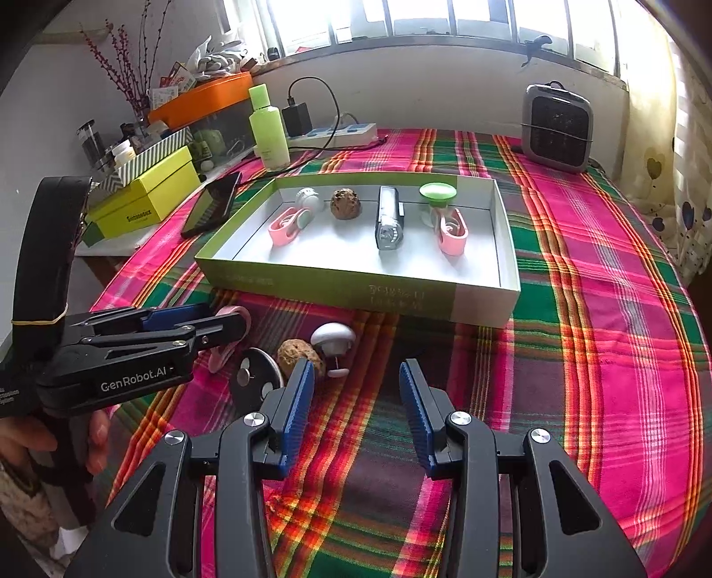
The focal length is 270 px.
- Judging by depth from the camera, is the green box @ (436,290) closer or farther than the clip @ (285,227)?
- closer
- can you tell me if the green box @ (436,290) is down or up from the walnut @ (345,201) in the picture?
- down
- I need the clip at the green box @ (436,290). Do I move it left or right in the picture?
- right
- Is the width of the walnut larger than 4.1 centimetres?
- nope
- Considering the location of the walnut @ (345,201), what displacement along the camera's left/right, up/down and forward/back would the clip @ (285,227) need to reach it?
- right by 5.5 centimetres; up by 2.5 centimetres; forward by 0.3 centimetres
